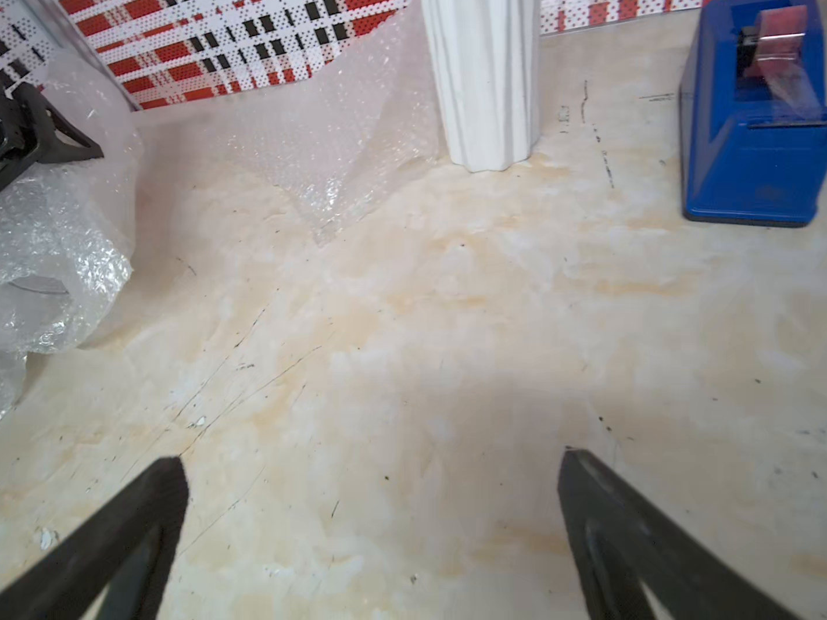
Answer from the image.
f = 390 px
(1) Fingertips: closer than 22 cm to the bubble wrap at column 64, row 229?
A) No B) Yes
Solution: A
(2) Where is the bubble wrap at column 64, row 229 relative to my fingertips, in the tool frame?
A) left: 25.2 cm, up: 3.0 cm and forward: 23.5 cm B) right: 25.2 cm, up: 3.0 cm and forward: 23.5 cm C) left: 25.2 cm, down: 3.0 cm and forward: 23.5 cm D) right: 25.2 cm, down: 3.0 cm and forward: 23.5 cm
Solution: C
